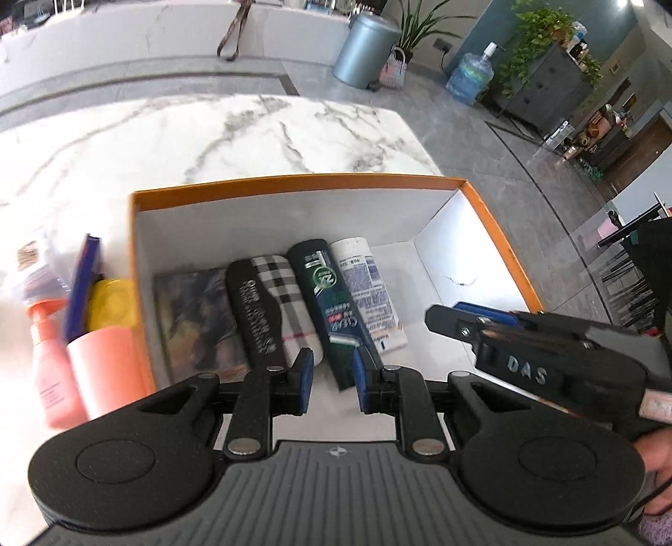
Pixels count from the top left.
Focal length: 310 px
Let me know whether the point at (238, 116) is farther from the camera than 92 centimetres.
No
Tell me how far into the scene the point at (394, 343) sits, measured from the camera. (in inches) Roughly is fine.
Approximately 11 inches
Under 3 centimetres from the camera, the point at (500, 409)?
No
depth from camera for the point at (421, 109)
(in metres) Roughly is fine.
Approximately 1.53 metres
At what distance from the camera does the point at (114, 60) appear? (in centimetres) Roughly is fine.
Approximately 87 centimetres
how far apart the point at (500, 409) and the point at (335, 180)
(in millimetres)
Approximately 176 millimetres
